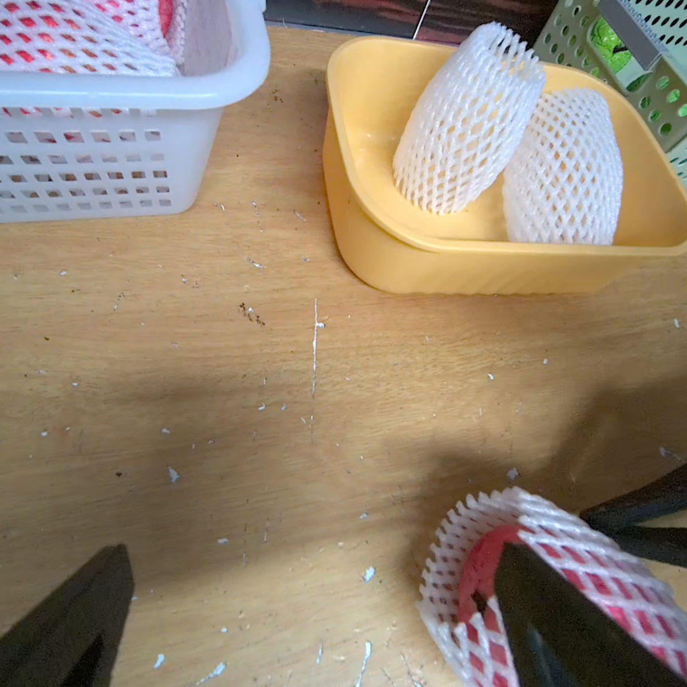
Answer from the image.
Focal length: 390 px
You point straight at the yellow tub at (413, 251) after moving 57 millimeters right and 39 millimeters up.
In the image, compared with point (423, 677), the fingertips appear higher.
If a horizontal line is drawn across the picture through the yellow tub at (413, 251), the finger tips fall below it.
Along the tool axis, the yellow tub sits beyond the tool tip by 140 millimeters.
